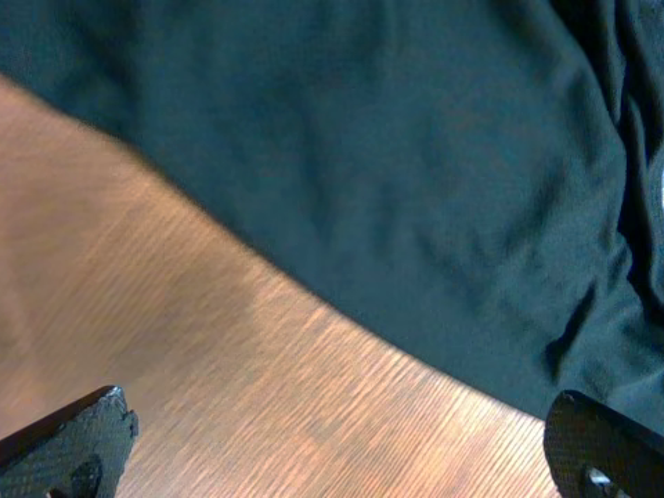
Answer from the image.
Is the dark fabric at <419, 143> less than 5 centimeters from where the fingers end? No.
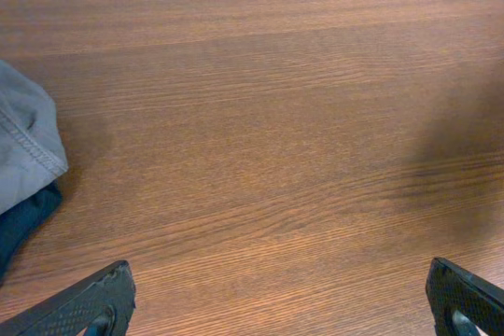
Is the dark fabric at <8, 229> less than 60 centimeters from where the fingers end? Yes.
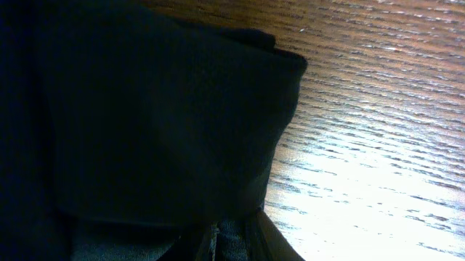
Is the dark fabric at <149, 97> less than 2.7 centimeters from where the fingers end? No.
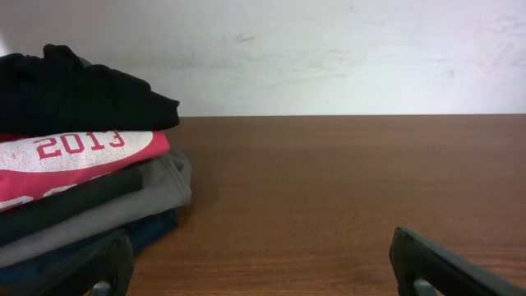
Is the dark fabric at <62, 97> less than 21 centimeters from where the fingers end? No.
